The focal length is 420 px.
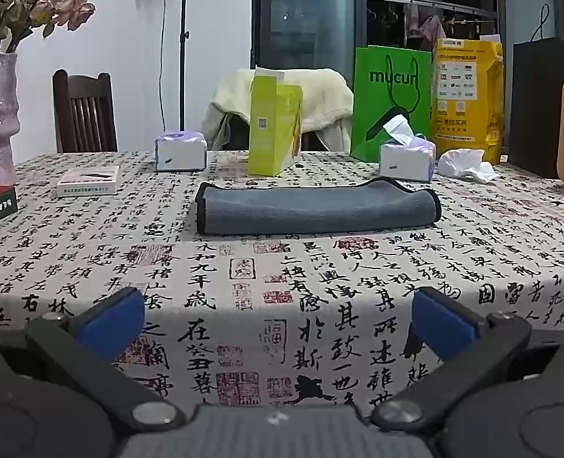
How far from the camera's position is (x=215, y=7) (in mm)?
2051

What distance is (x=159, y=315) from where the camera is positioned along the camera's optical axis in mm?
306

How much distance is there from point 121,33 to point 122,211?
1.453 meters

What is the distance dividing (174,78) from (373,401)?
1.991 meters

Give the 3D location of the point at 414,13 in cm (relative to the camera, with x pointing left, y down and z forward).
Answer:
(-114.7, -182.1, 312.5)

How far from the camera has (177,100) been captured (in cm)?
204.6

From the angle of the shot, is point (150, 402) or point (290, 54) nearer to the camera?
point (150, 402)

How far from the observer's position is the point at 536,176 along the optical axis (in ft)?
2.742

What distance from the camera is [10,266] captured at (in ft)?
1.134

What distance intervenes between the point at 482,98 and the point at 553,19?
2399mm

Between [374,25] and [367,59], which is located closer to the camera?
[367,59]

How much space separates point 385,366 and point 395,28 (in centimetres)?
345.3

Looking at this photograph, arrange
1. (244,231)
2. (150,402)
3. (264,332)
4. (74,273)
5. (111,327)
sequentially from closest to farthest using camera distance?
(150,402) < (111,327) < (264,332) < (74,273) < (244,231)

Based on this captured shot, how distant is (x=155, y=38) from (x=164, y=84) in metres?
0.257

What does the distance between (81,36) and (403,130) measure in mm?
1094

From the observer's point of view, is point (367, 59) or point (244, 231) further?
point (367, 59)

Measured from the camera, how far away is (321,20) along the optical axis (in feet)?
7.470

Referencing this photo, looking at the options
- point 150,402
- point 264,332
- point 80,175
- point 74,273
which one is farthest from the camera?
point 80,175

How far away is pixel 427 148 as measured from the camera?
28.77 inches

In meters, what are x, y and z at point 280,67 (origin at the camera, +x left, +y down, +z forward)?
(0.008, -0.945, 2.345)

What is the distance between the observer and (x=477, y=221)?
0.515 m

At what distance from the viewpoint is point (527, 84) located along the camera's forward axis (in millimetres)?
877

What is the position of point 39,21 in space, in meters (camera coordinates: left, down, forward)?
(0.414, -0.341, 0.562)
